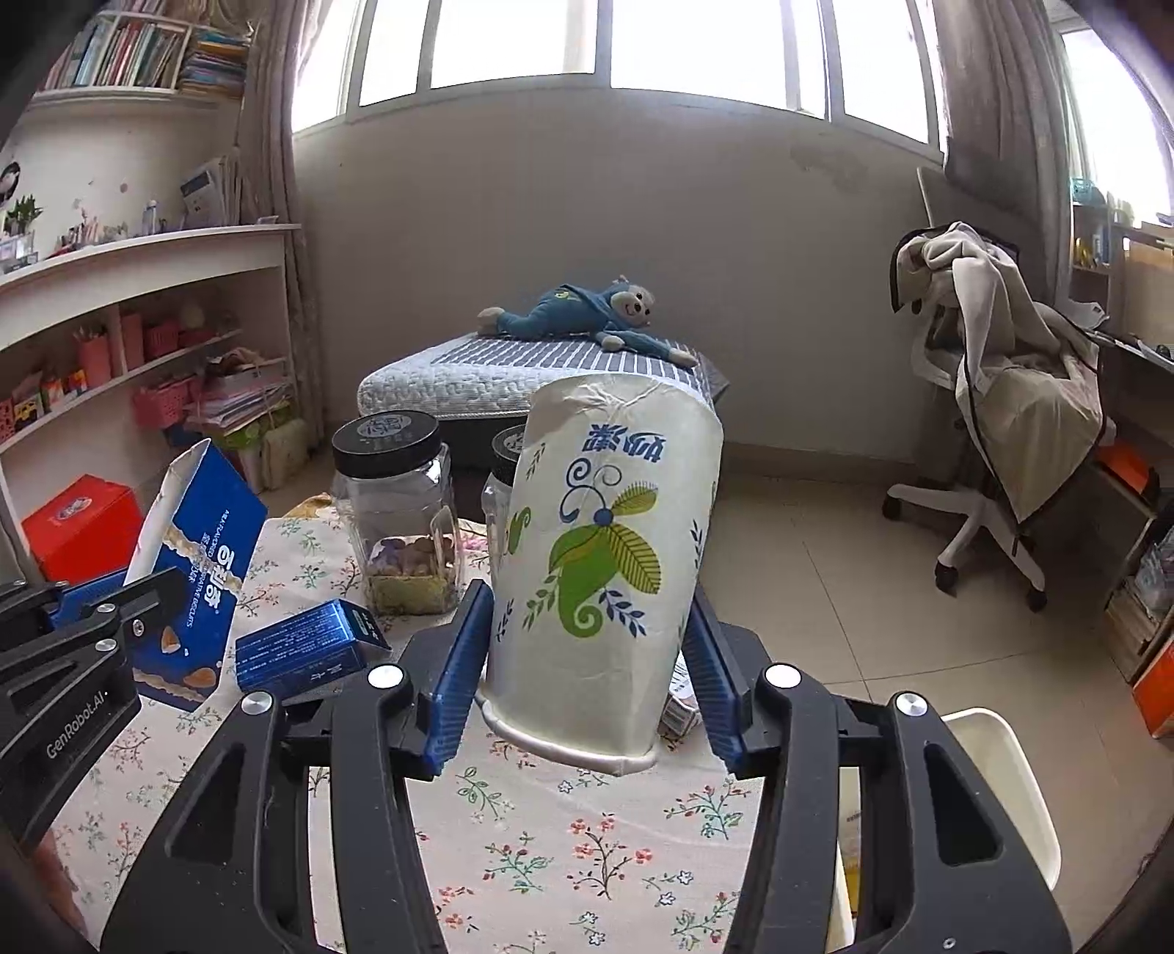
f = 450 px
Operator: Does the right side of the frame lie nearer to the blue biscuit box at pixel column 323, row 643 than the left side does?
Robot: No.
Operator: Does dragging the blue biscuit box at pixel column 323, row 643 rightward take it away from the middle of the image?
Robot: No.
